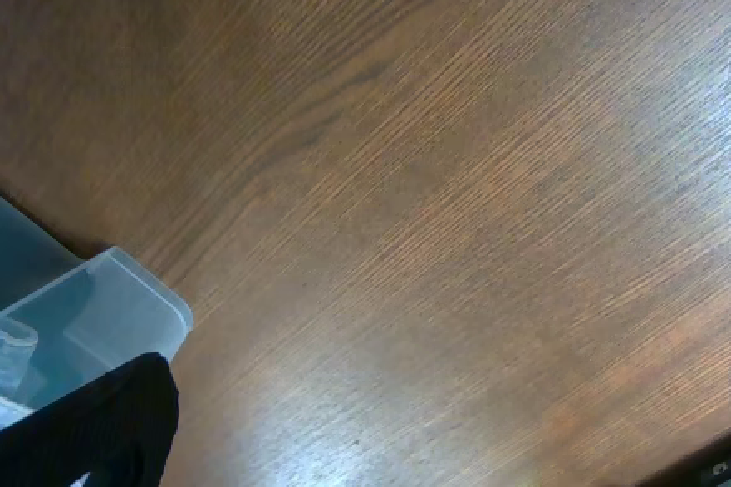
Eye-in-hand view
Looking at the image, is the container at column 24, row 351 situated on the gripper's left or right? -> left
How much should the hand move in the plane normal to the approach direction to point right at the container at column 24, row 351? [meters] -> left: 0.200, then down: 0.111
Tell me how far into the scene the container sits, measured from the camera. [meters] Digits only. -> 0.261
